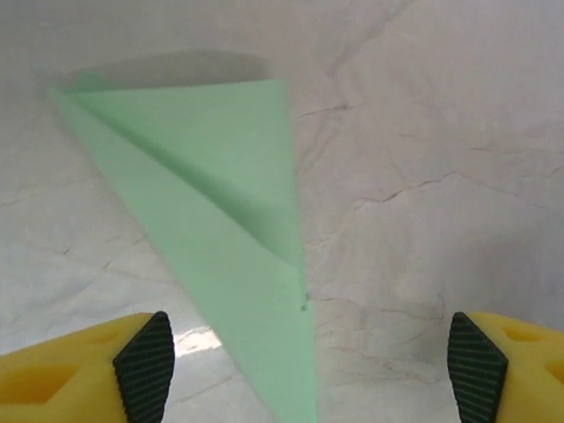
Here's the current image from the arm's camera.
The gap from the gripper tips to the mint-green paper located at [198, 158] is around 10.8cm.
